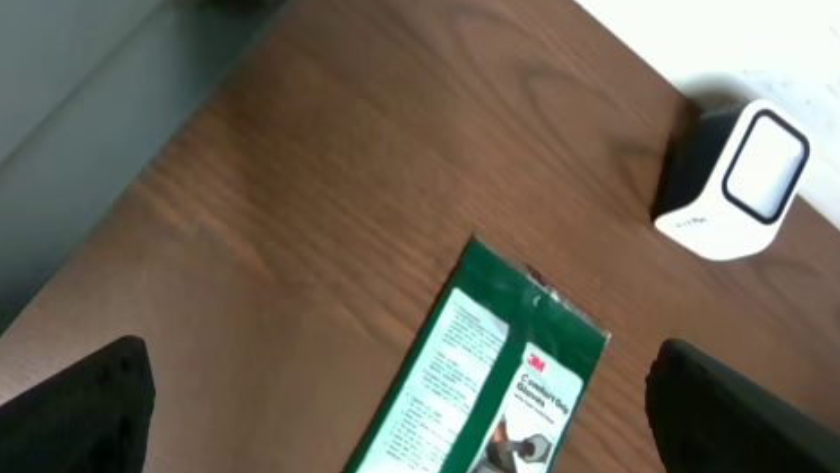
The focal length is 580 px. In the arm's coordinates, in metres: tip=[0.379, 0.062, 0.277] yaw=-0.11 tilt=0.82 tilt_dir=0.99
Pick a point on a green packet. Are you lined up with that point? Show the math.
Green packet: at (484, 393)
Going straight down, the gripper lands at: (188, 329)
Gap right in the image ≈ 0.198 m
Gap up in the image ≈ -0.042 m
Image right, in the arm's axes = (cos(yaw), sin(yaw)) = (cos(-0.11), sin(-0.11)) = (0.994, -0.110)
Image up, in the arm's axes = (-sin(yaw), cos(yaw)) = (0.110, 0.994)
Move = gap right * image right + gap up * image up = 0.198 * (0.994, -0.110) + (-0.042) * (0.110, 0.994) = (0.192, -0.064) m
Goal = tip + move = (0.379, 0.062) + (0.192, -0.064) = (0.571, -0.002) m
Distance to move = sqrt(0.192^2 + (-0.064)^2) = 0.202 m
Lined up (within 0.02 m)? 0.202 >= 0.02, so no
